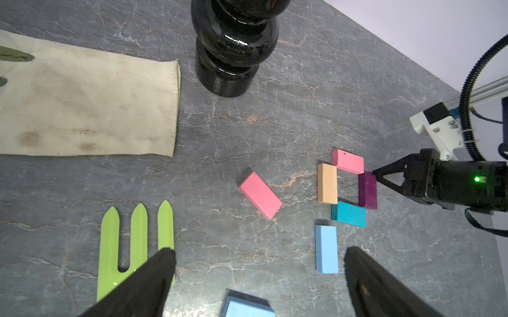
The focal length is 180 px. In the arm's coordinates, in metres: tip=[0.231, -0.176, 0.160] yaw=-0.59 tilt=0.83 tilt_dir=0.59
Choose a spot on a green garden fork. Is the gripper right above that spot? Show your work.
Green garden fork: at (135, 242)
Where the gripper would land: (211, 230)
Error right in the picture ≈ -0.082 m
Error up in the picture ≈ -0.008 m
Picture right, in the arm's axes = (cos(yaw), sin(yaw)) = (cos(-0.59), sin(-0.59)) = (0.831, -0.556)
Picture up, in the arm's axes = (-sin(yaw), cos(yaw)) = (0.556, 0.831)
Move = error right × picture right + error up × picture up = -0.082 × (0.831, -0.556) + (-0.008) × (0.556, 0.831) = (-0.073, 0.039) m
New position = tip + move = (0.231, -0.176) + (-0.073, 0.039) = (0.158, -0.137) m
Length of the move = √((-0.073)² + 0.039²) = 0.083 m
Lined up (within 0.02 m)? 0.083 ≥ 0.02, so no
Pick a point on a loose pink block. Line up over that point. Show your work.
Loose pink block: at (259, 195)
Where the gripper would land: (211, 230)
Error right in the picture ≈ 0.059 m
Error up in the picture ≈ 0.041 m
Picture right, in the arm's axes = (cos(yaw), sin(yaw)) = (cos(-0.59), sin(-0.59)) = (0.831, -0.556)
Picture up, in the arm's axes = (-sin(yaw), cos(yaw)) = (0.556, 0.831)
Move = error right × picture right + error up × picture up = 0.059 × (0.831, -0.556) + 0.041 × (0.556, 0.831) = (0.072, 0.001) m
New position = tip + move = (0.231, -0.176) + (0.072, 0.001) = (0.303, -0.175) m
Length of the move = √(0.072² + 0.001²) = 0.072 m
Lined up before moving (within 0.02 m)? 0.072 ≥ 0.02, so no
